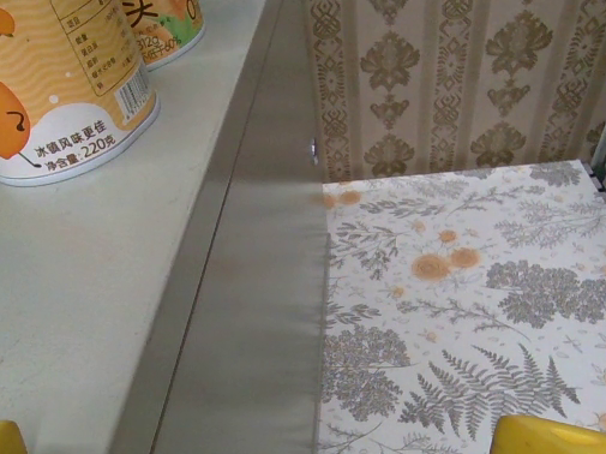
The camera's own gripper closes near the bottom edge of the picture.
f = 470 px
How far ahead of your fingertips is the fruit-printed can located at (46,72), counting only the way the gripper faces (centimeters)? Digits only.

8.4

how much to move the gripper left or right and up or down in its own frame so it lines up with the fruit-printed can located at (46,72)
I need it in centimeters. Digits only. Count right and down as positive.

-6.4, -6.5

